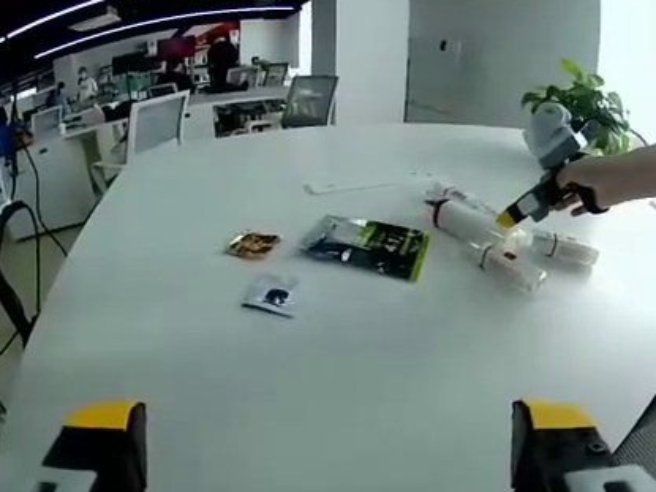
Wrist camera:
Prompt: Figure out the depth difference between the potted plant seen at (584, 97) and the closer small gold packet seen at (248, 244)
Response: 27.4 centimetres

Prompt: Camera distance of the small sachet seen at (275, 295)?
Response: 35.6 centimetres

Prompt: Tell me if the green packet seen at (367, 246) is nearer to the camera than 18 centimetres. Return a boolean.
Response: False

